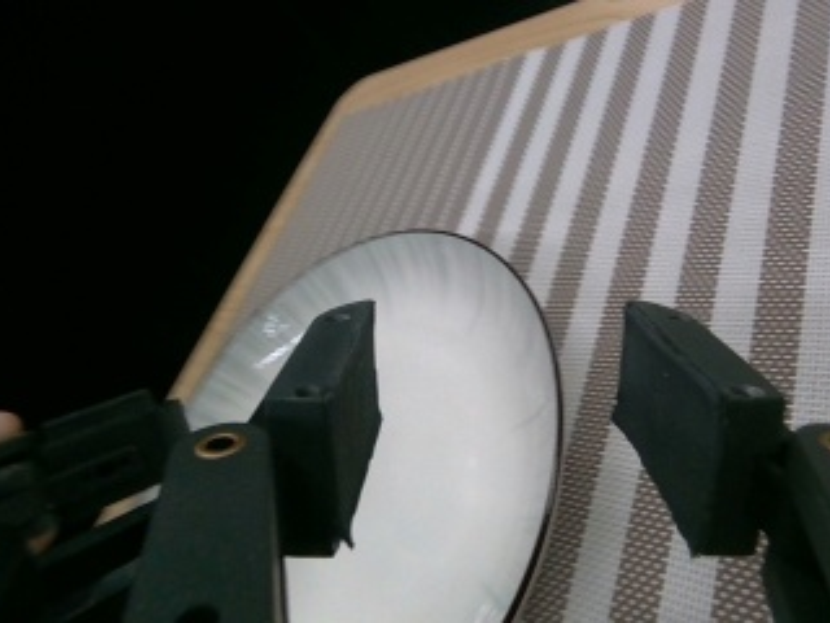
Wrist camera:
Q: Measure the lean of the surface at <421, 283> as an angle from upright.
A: 41°
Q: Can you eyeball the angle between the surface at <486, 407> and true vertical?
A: 88°
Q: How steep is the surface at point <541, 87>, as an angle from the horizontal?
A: 1°
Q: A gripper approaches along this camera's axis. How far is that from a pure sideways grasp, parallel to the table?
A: 39°
